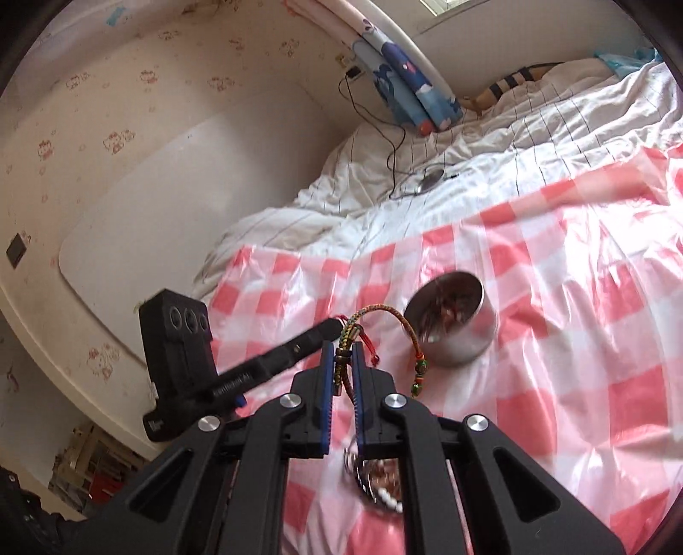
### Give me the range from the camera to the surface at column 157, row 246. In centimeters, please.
67.6 cm

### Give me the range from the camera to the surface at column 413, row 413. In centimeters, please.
7.2 cm

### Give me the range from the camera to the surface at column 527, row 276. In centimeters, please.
24.0 cm

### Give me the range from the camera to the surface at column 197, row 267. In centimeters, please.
75.9 cm

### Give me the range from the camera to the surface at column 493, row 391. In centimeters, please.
18.4 cm

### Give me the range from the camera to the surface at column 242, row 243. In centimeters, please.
56.5 cm

